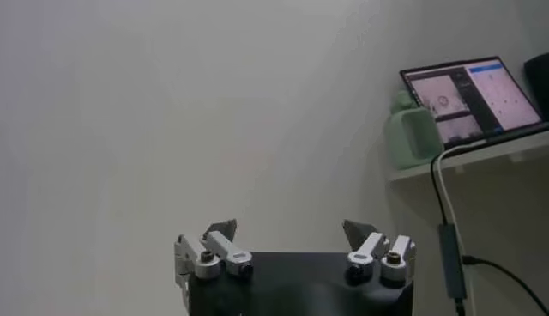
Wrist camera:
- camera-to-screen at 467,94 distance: 30.6 inches
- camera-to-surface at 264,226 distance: 23.7 inches
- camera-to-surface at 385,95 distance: 29.5 inches
